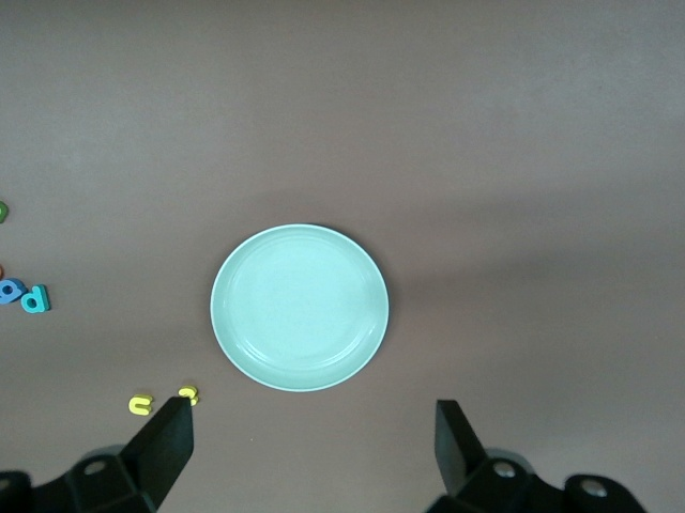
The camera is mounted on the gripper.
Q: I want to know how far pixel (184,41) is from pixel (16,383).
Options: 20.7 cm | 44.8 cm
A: 44.8 cm
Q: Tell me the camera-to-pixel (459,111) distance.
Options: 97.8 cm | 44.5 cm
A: 44.5 cm
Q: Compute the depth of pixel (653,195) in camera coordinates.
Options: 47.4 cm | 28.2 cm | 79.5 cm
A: 47.4 cm
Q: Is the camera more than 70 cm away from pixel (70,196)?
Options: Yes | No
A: No
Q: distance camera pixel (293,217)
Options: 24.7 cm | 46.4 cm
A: 46.4 cm
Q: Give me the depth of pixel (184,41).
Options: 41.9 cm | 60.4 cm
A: 41.9 cm
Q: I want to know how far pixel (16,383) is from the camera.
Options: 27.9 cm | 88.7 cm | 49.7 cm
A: 49.7 cm
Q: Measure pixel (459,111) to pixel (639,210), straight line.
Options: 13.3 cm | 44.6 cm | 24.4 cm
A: 24.4 cm
